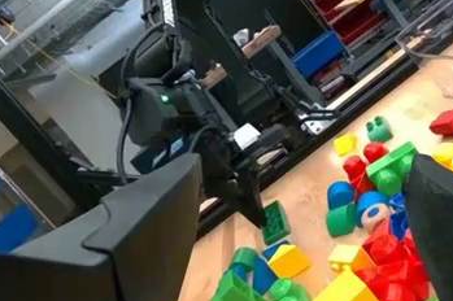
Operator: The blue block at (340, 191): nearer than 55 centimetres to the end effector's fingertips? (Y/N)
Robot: Y
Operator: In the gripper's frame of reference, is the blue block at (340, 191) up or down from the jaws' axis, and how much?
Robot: down 23.1 centimetres
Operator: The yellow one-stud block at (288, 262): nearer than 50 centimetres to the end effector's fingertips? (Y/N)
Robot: Y
